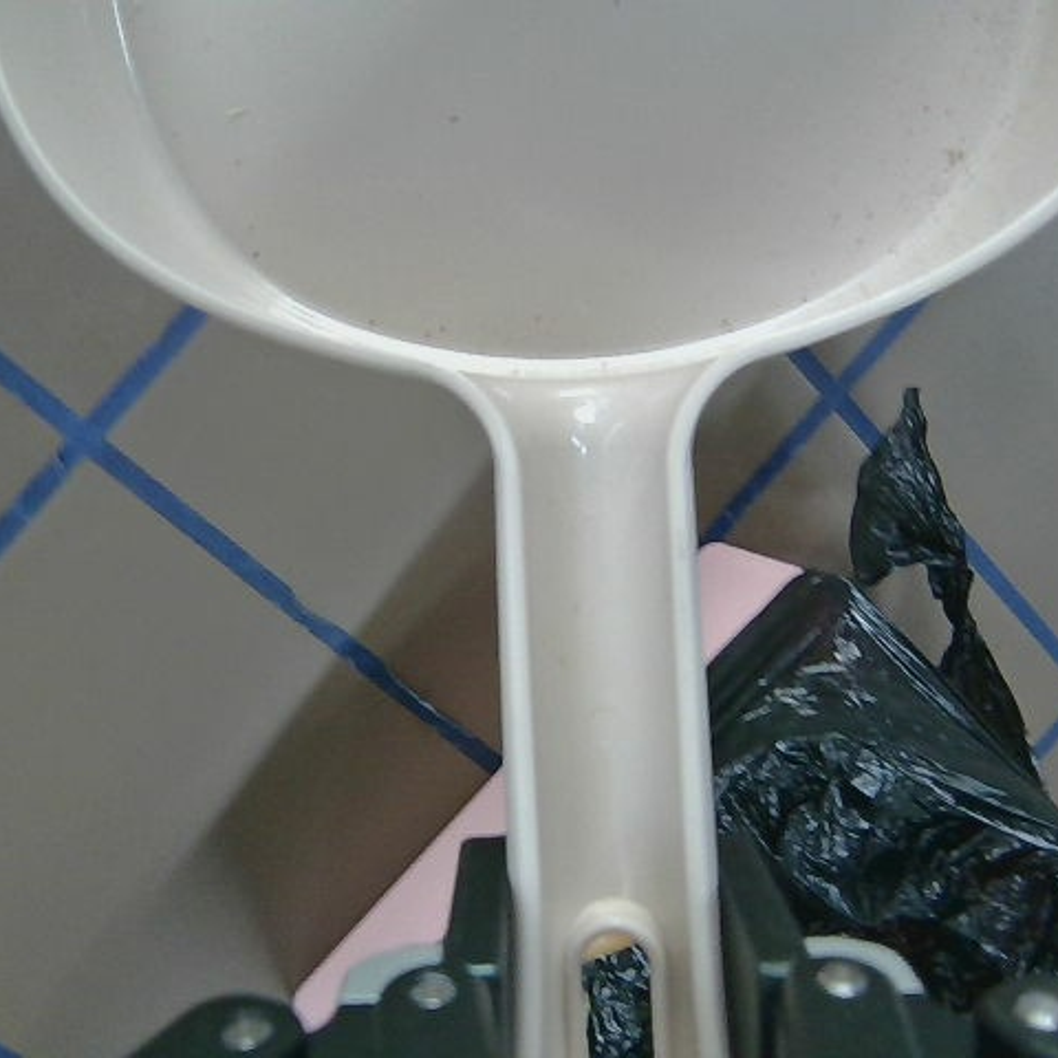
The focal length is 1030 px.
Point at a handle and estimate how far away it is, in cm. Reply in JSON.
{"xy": [600, 627], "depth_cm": 14.6}
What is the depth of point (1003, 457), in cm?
49.7
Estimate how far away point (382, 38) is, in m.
0.208
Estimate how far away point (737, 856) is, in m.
0.148
